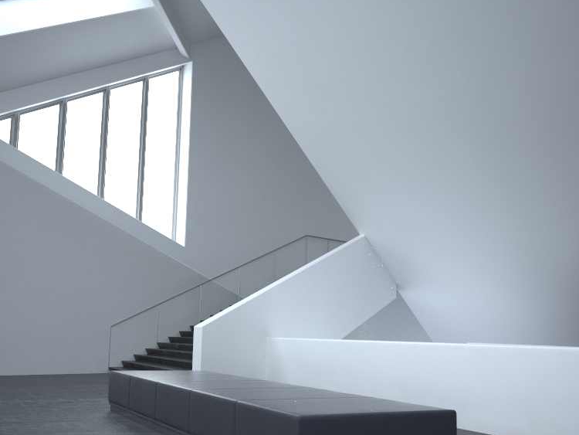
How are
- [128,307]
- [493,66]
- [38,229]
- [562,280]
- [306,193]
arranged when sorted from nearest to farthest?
[493,66]
[562,280]
[38,229]
[128,307]
[306,193]

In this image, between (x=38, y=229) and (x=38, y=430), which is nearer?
(x=38, y=430)

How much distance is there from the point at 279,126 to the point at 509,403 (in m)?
17.0

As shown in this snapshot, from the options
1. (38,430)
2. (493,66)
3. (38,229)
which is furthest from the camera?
(38,229)

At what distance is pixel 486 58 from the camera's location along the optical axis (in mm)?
8857

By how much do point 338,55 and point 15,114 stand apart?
33.8 ft

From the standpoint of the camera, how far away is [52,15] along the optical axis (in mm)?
16693

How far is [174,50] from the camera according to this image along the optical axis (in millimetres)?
21189

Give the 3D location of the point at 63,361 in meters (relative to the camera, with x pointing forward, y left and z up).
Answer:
(17.60, 5.86, -3.75)

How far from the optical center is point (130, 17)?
18.3 metres

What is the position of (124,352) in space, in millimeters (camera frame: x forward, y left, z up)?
(18843, 4577, -3751)

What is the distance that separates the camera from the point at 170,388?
749 centimetres

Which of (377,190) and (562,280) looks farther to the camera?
(377,190)

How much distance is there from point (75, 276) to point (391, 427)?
1436 cm

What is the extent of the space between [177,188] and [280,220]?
3996mm

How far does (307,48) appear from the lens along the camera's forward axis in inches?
475

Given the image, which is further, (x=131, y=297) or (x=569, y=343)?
(x=131, y=297)

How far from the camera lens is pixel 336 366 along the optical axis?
1154cm

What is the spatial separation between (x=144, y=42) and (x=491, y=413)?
1518 centimetres

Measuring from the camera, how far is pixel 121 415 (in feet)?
30.3

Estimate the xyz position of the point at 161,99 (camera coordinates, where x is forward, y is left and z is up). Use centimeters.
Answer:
(2139, 397, 366)

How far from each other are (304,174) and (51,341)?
10849 millimetres

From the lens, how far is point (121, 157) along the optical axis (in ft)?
66.2
